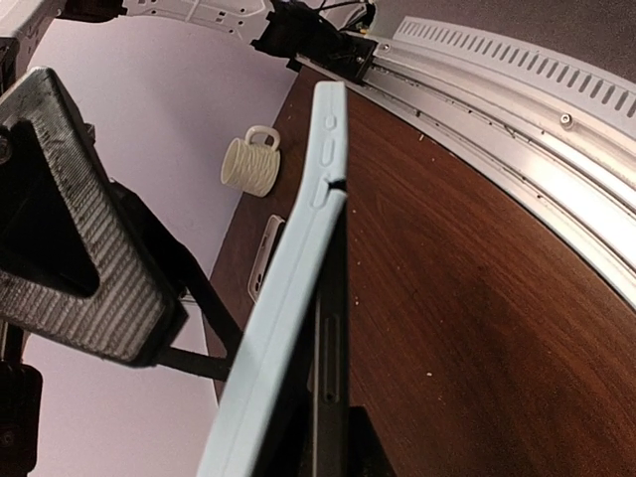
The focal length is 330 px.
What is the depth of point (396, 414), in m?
0.287
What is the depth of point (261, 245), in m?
0.591
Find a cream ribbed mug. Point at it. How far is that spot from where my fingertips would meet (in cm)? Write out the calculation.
Where the fingertips would meet: pixel (330, 422), depth ~ 9.3 cm
Cream ribbed mug: pixel (250, 168), depth ~ 56.9 cm
Forward = object depth - fingertip depth = 56.9 - 9.3 = 47.6 cm
Right of the fingertips ~ -13.5 cm
Down from the fingertips ~ -19.5 cm
Distance = sqrt(forward**2 + right**2 + down**2) = sqrt(47.6**2 + (-13.5)**2 + (-19.5)**2) = 53.2 cm
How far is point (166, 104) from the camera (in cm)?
61.0
